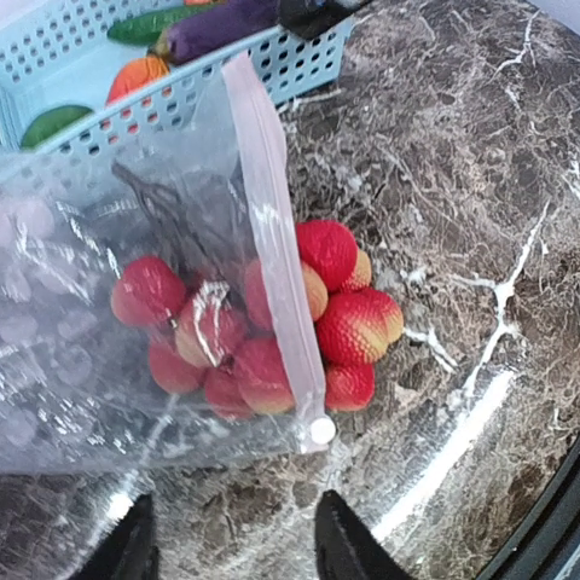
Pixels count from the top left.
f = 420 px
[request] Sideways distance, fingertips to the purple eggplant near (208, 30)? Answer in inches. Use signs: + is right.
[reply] -0.8
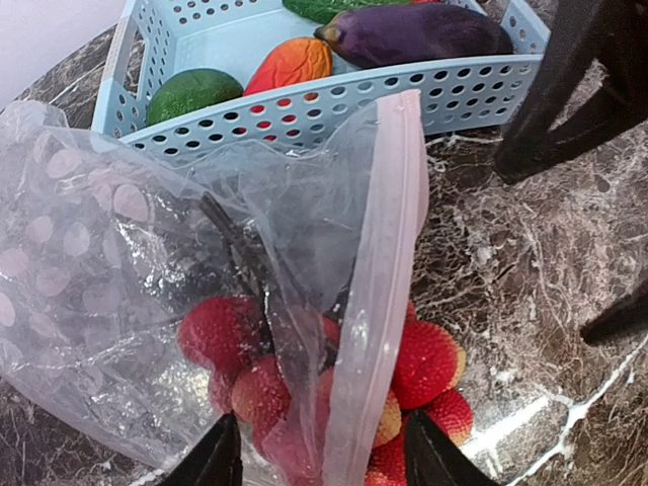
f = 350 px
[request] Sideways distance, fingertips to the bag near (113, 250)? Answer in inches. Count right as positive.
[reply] -4.9
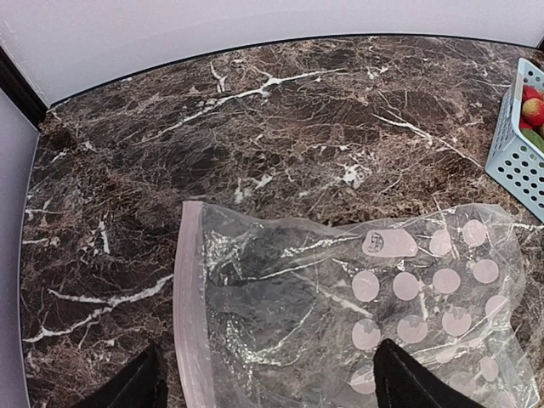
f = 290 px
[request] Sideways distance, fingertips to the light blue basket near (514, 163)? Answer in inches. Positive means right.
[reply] +10.9
